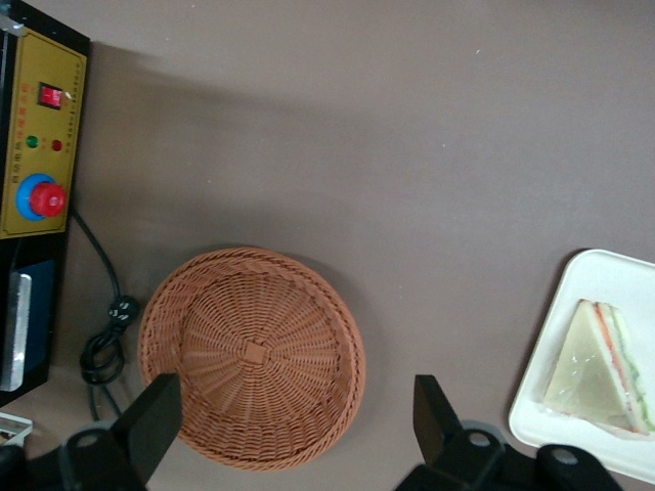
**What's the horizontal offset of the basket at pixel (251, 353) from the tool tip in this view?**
left 3.6 inches

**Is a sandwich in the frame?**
yep

